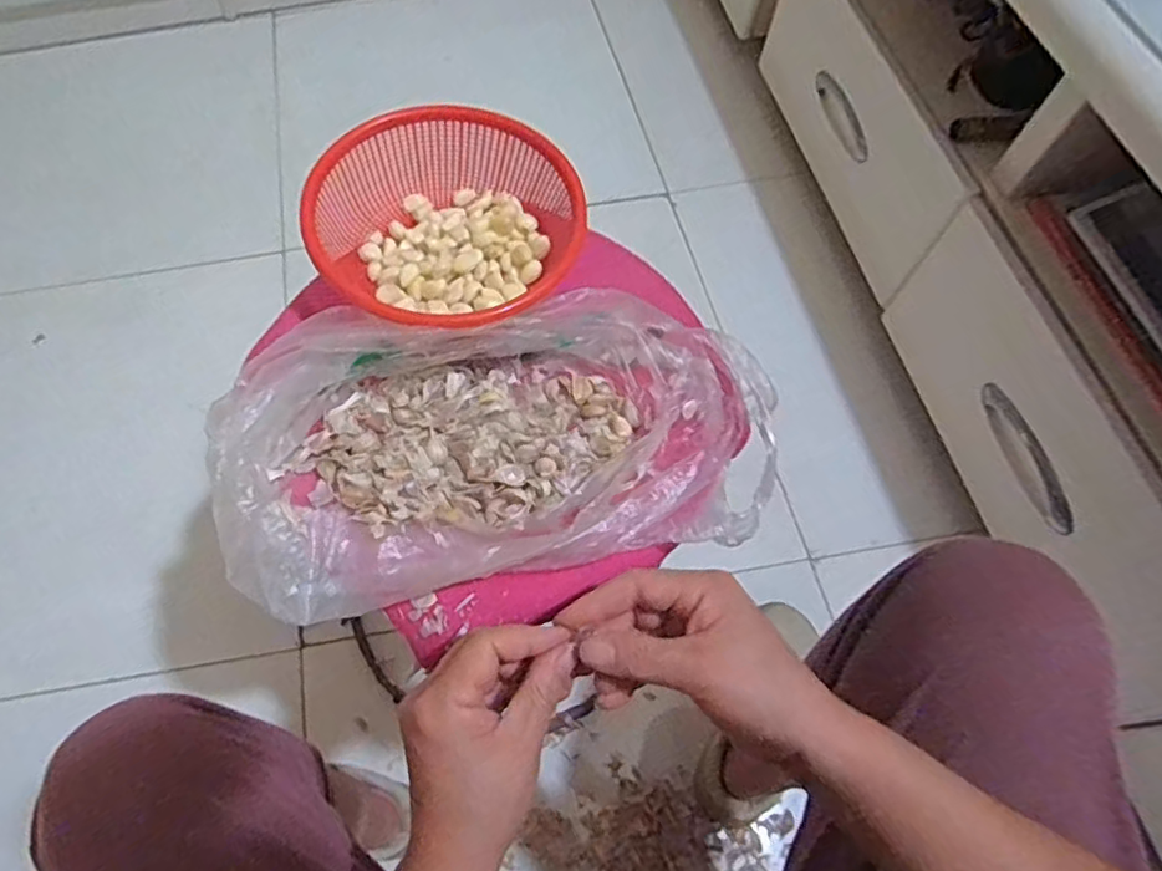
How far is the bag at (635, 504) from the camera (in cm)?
39.1
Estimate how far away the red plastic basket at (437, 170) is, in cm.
44.5
